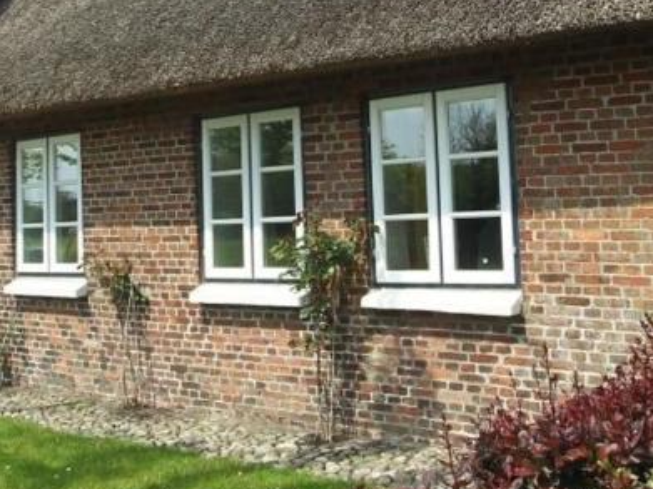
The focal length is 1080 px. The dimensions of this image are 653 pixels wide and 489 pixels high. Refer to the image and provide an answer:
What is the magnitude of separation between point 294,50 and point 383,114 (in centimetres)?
96

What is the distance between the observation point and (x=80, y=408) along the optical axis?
10384 millimetres

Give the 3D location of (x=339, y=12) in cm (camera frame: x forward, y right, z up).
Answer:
(780, 10, 171)

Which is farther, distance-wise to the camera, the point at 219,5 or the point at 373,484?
the point at 219,5

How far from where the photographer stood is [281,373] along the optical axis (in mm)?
9252

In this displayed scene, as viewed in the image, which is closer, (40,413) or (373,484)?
(373,484)

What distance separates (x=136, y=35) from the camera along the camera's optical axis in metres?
9.45

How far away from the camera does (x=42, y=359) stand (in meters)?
11.5

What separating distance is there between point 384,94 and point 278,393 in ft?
9.01

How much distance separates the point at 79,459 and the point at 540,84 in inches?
172

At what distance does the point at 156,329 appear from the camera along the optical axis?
33.6 ft

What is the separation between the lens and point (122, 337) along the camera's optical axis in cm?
1061

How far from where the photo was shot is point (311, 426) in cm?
905

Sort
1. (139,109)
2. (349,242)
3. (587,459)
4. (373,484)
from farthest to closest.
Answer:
(139,109) > (349,242) > (373,484) > (587,459)

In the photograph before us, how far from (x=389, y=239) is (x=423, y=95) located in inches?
46.1

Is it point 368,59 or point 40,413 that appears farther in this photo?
point 40,413

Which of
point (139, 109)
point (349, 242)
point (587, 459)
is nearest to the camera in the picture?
point (587, 459)

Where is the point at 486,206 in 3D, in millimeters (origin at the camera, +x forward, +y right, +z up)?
(7953, 1162, 293)

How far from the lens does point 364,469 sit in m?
7.60

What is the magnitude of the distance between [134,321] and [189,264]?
977 mm

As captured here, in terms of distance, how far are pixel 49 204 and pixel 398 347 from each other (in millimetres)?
4684

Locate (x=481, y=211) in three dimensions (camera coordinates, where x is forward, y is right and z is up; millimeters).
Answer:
(7955, 1125, 257)

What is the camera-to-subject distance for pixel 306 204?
8.87m
